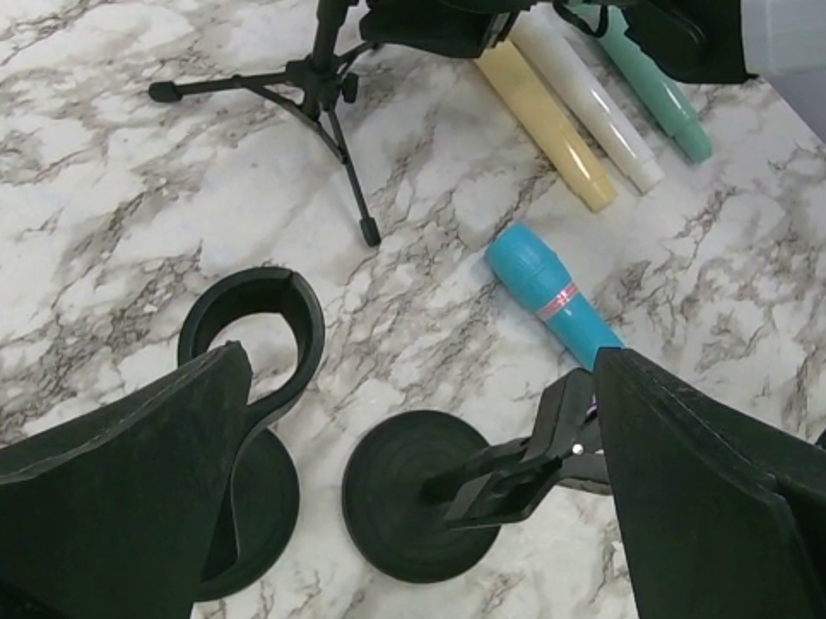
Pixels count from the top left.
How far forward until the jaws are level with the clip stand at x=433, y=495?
~0.088 meters.
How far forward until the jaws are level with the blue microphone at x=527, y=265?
~0.241 meters.
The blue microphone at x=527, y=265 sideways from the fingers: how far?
0.060 meters right.
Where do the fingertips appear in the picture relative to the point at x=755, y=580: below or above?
Above.
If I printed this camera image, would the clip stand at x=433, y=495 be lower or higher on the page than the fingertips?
Lower.
